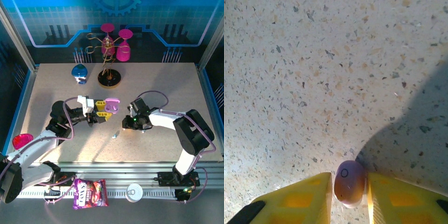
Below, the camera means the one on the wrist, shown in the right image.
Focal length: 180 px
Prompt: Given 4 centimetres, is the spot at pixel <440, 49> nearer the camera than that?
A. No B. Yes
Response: A

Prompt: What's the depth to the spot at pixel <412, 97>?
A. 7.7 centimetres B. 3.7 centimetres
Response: A

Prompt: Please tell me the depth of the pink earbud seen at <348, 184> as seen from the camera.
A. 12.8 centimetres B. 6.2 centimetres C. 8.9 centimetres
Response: C

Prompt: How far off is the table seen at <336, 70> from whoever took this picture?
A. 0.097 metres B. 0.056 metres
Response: A

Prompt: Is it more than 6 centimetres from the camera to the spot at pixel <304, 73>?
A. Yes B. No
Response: A

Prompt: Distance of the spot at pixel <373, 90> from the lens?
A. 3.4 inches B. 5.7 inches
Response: A

